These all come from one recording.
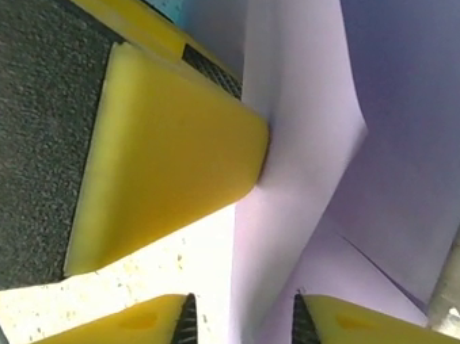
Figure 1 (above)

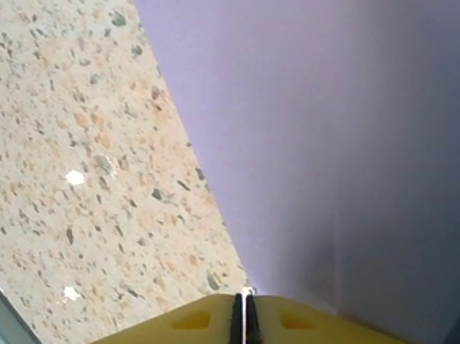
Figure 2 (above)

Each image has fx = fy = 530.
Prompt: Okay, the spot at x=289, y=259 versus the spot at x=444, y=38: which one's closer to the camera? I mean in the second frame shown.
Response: the spot at x=444, y=38

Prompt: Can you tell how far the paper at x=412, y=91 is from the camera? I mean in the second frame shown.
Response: approximately 6.4 centimeters

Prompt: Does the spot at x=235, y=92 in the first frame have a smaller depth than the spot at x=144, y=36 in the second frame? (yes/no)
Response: no

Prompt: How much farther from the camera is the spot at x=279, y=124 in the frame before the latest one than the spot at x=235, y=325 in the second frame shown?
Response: 3.0 centimeters

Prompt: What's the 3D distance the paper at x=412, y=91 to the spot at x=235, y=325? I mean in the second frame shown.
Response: approximately 4.2 centimeters

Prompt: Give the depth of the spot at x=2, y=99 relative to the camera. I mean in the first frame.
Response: approximately 7.0 centimeters

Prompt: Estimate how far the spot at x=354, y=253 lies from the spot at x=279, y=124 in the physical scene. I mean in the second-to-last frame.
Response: approximately 3.3 centimeters

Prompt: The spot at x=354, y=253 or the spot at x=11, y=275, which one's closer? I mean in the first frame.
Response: the spot at x=11, y=275

